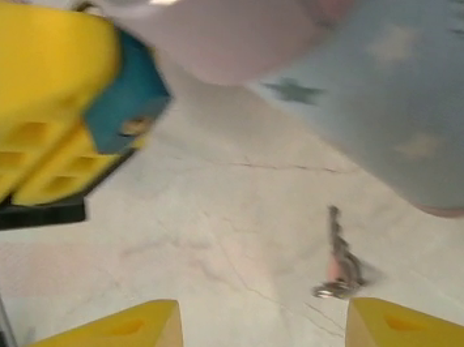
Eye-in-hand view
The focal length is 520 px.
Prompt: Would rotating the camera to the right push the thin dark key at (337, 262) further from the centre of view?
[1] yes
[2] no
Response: 2

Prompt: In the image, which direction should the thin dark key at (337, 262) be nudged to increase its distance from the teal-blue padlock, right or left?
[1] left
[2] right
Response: 2

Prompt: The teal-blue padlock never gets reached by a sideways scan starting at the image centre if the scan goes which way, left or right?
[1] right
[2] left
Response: 1

